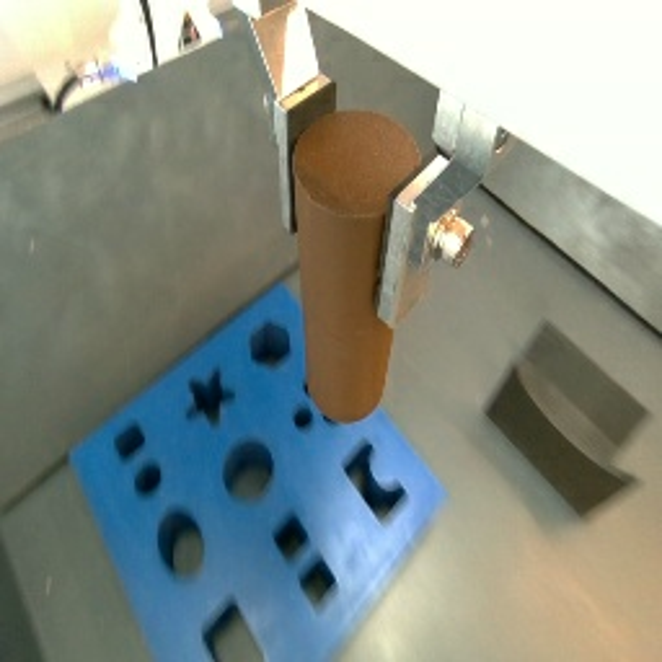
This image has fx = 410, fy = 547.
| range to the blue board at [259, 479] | 381 mm. |
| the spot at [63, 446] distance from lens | 381 mm. |
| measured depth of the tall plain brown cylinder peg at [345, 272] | 134 mm. |
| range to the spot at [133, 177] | 395 mm. |
